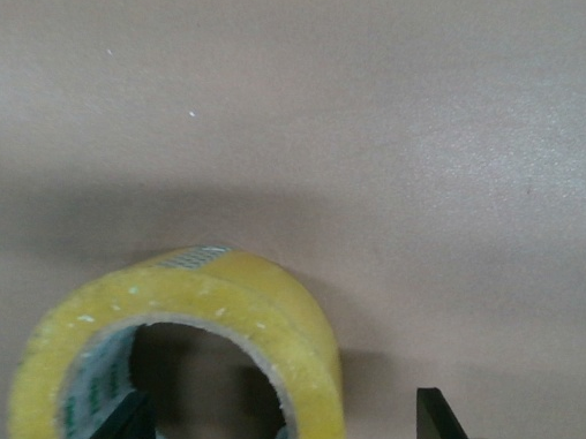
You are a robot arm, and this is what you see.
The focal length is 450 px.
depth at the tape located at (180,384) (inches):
7.0
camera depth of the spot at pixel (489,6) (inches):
6.3
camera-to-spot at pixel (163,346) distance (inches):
6.9
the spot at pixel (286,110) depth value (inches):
6.6
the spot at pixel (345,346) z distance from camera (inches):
6.7
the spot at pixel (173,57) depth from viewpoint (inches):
6.6
